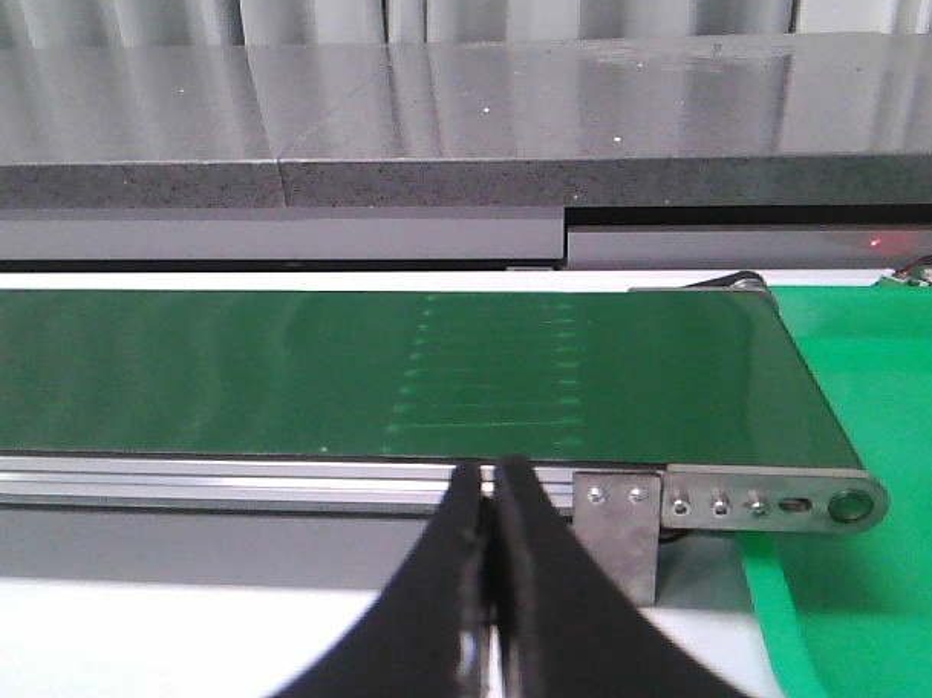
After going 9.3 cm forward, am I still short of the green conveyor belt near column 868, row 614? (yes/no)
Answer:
Yes
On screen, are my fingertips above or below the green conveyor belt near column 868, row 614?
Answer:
Above
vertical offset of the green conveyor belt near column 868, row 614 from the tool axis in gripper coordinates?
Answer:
Down 15.4 cm
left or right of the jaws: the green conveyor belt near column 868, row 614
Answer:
right
